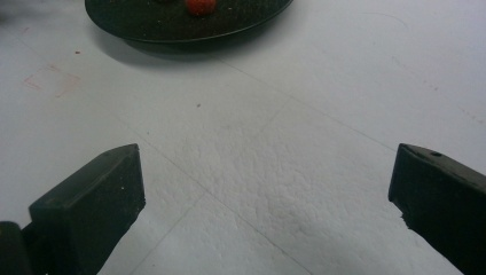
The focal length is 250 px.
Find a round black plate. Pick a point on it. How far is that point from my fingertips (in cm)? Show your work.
Where the fingertips would meet: at (262, 151), depth ~ 11.2 cm
Round black plate: at (153, 21), depth ~ 23.0 cm
Ahead = object depth - fingertip depth = 23.0 - 11.2 = 11.8 cm
Right of the fingertips ~ -9.2 cm
Down from the fingertips ~ -11.4 cm
Straight-line distance = sqrt(ahead**2 + right**2 + down**2) = sqrt(11.8**2 + (-9.2)**2 + (-11.4)**2) = 18.8 cm
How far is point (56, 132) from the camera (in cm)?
17.8
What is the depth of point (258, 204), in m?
0.143
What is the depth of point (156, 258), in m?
0.129
